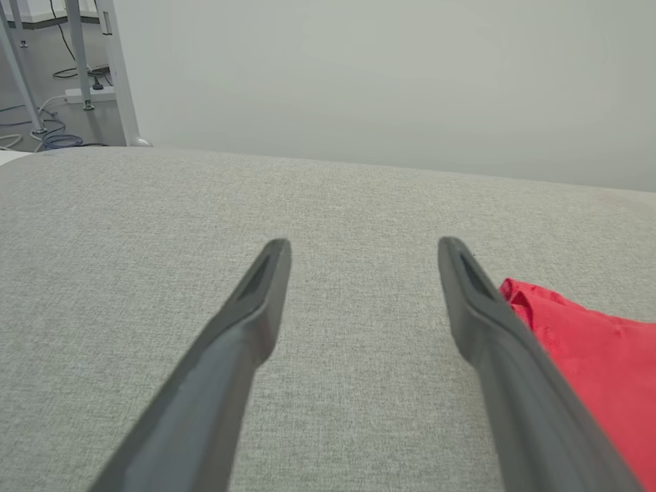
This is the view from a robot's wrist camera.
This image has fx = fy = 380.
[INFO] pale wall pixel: (474, 53)
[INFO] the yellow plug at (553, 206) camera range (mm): Not in view.
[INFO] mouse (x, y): Not in view.
